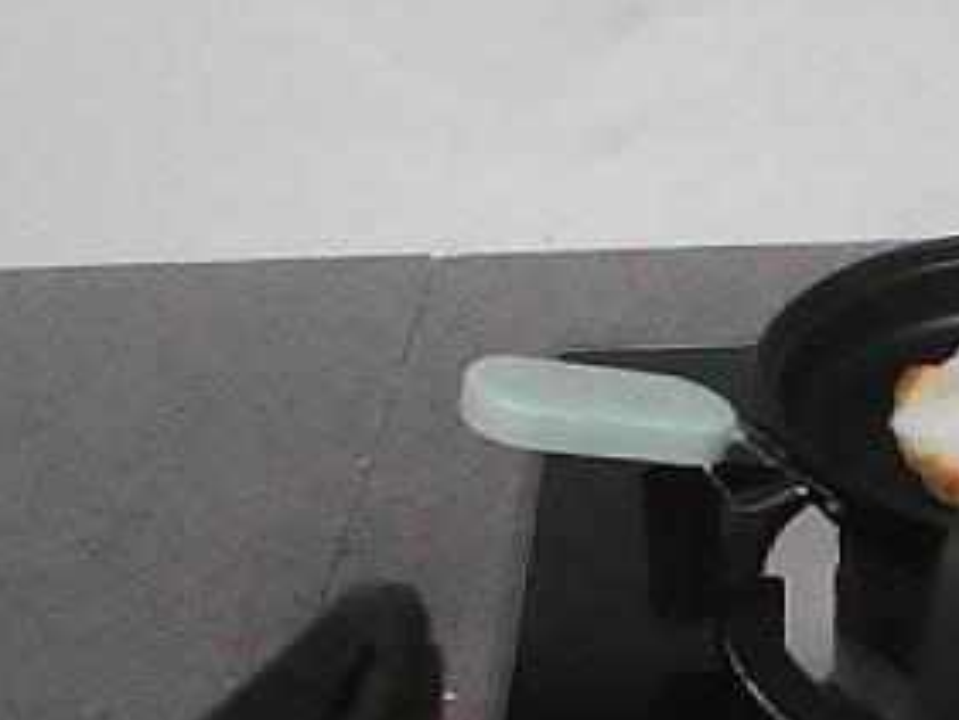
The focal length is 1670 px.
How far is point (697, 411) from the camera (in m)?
0.39
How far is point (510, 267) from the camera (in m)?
0.71
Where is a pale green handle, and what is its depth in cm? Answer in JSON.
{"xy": [554, 407], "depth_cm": 36.7}
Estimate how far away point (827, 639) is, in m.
0.46
